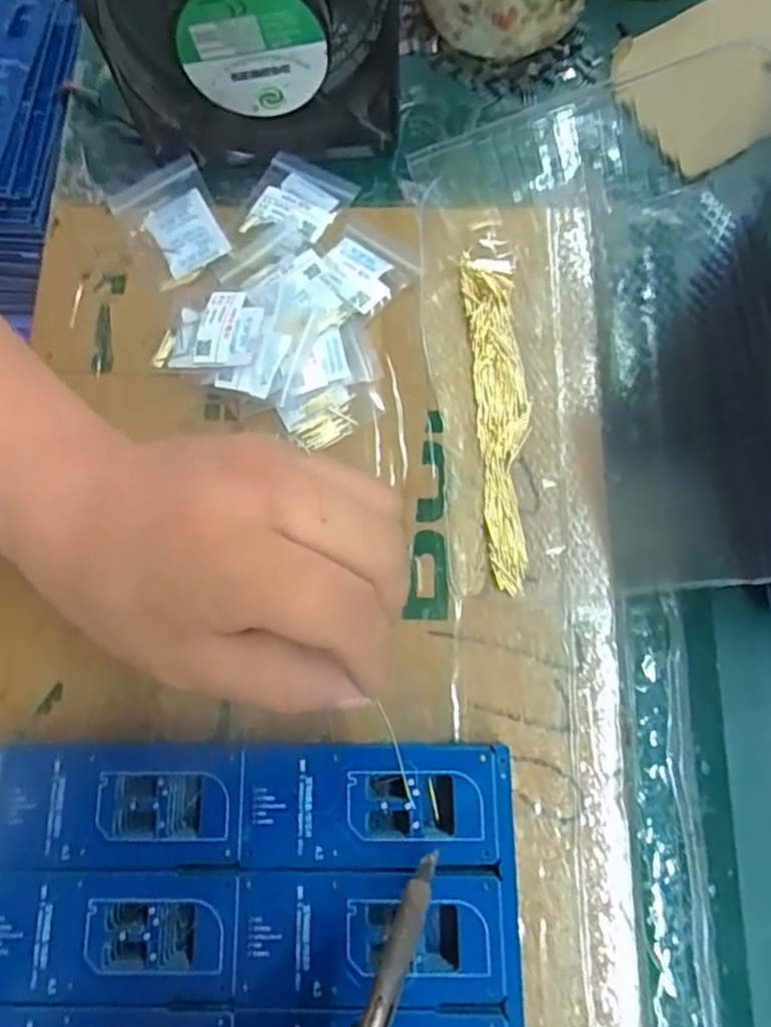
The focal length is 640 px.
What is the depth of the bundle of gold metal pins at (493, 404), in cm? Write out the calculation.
Edges: (486, 259), (518, 594)
Real size ≈ 14.5 cm
Size in the image = √((518 − 486)² + (594 − 259)²) = 337 px
Distance = focal length × real size ÷ size in the image = 640 × 14.5 ÷ 337 = 27.5 cm
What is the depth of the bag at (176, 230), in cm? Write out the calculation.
Edges: (146, 176), (200, 272)
Real size ≈ 5.2 cm
Size in the image = √((200 − 146)² + (272 − 176)²) = 110 px
Distance = focal length × real size ÷ size in the image = 640 × 5.2 ÷ 110 = 30.3 cm
